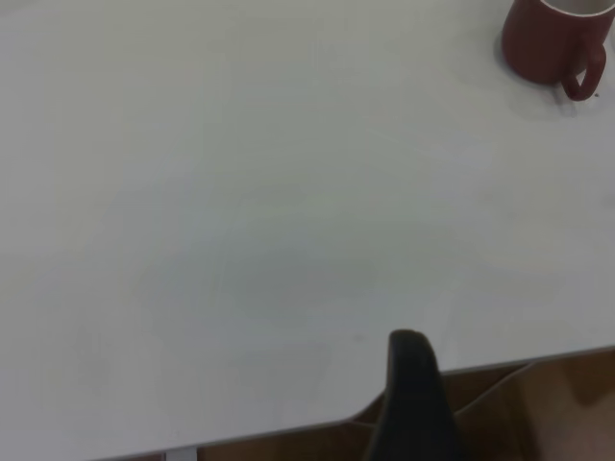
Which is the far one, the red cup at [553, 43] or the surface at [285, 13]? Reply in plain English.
Between the red cup at [553, 43] and the surface at [285, 13], the one lying at greater depth is the surface at [285, 13].
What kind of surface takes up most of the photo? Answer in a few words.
A plain white tabletop
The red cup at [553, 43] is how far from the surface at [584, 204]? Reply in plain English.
The distance separating the surface at [584, 204] and the red cup at [553, 43] is roughly 15.0 cm.
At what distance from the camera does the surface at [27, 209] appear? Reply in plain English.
The estimated depth of the surface at [27, 209] from the camera is 53.7 cm.
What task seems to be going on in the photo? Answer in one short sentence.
No clear task can be seen yet, though the robot may be about to reach for something.
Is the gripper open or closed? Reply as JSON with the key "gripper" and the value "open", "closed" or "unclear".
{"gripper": "unclear"}
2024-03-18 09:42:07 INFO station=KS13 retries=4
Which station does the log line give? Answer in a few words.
KS13
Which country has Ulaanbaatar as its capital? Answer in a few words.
Mongolia
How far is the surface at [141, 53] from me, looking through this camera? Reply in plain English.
From where the picture was taken, the surface at [141, 53] is about 61.5 cm away.
